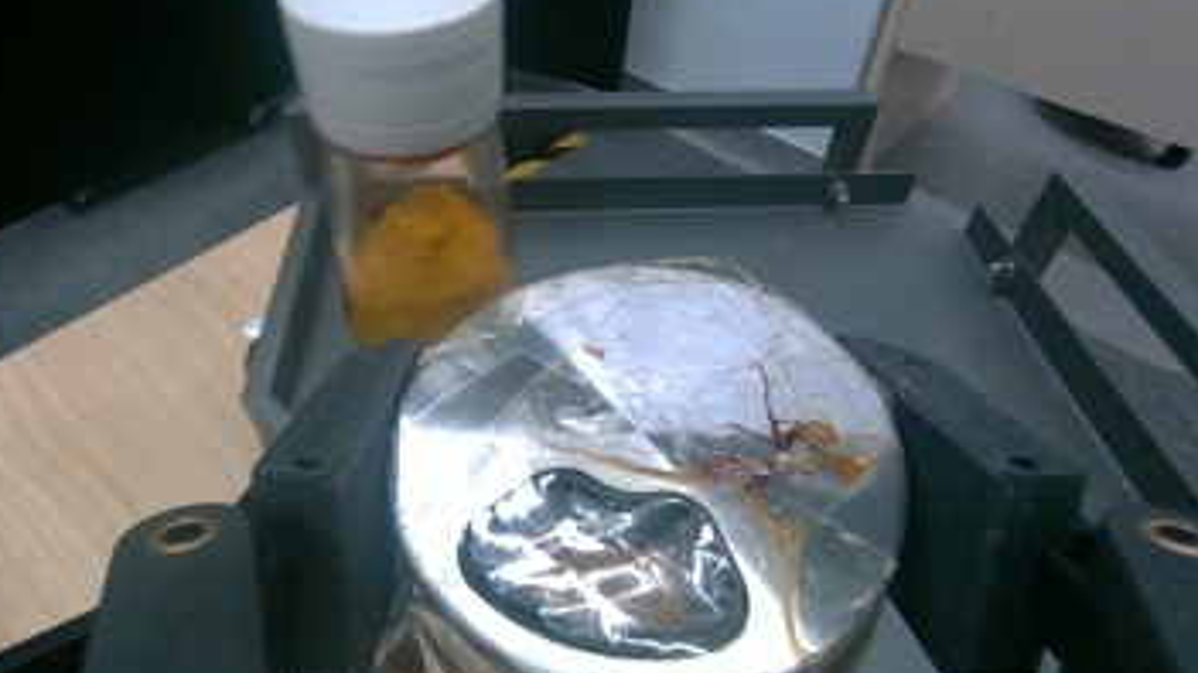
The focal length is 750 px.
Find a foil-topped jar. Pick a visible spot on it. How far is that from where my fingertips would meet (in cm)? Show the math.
Where the fingertips would meet: at (620, 382), depth ≈ 11.2 cm
Foil-topped jar: at (650, 476), depth ≈ 7.2 cm
Forward = object depth - fingertip depth = 7.2 - 11.2 = -4.0 cm
Right of the fingertips ≈ 0.0 cm
Down from the fingertips ≈ 0.7 cm
Total distance = √(forward² + right² + down²) = √((-4.0)² + 0.0² + 0.7²) = 4.1 cm
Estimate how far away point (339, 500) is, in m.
0.067
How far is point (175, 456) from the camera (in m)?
0.406
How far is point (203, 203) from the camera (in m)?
1.548
